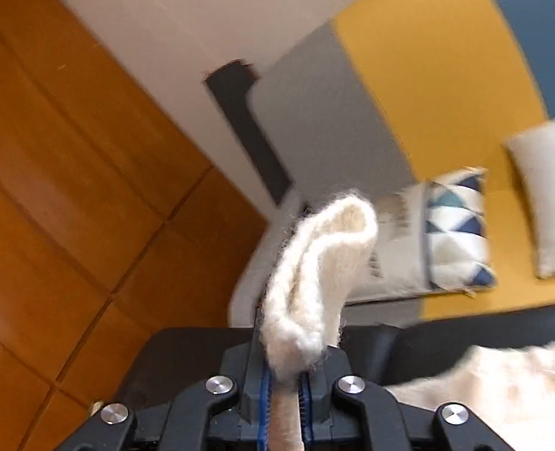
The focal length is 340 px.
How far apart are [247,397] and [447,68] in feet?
2.580

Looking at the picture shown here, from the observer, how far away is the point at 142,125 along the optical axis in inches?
49.64

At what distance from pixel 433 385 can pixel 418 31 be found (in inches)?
27.70

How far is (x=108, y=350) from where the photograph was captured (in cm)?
97.0

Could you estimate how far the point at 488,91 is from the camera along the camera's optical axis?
607mm

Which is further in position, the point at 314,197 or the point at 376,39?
the point at 314,197

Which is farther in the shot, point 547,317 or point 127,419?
point 547,317

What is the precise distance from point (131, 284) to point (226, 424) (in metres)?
1.153

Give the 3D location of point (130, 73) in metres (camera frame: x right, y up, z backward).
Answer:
(-0.636, 0.650, -1.255)

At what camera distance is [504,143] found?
0.647 metres

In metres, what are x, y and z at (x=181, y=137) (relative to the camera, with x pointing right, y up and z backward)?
(-0.419, 0.380, -1.399)

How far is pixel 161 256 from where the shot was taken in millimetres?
1213

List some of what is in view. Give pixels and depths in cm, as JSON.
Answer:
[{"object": "sofa", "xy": [483, 53], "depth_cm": 56.8}, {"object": "triangle-patterned cushion", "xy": [445, 240], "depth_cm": 61.5}]

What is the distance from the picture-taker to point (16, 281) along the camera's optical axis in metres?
0.802

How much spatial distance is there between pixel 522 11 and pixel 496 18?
0.066m

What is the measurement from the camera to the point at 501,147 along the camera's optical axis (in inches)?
25.90

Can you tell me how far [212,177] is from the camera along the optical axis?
58.21 inches

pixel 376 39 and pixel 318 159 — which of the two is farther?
pixel 318 159
